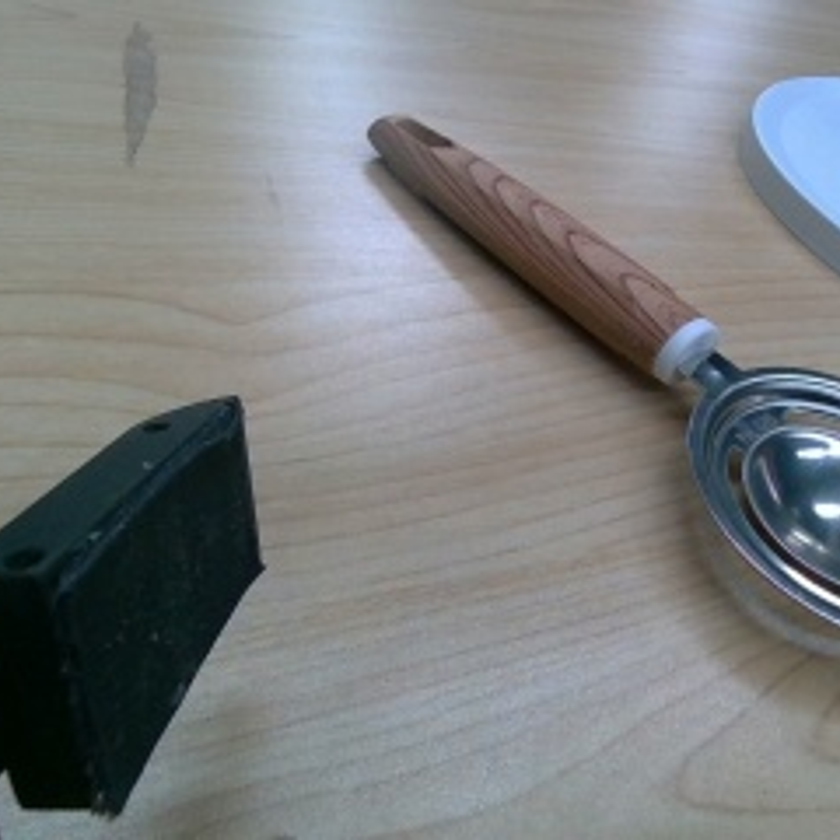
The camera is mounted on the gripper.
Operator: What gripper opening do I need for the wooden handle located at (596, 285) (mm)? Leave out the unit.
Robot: 20
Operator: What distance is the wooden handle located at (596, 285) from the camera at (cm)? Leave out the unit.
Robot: 18.1
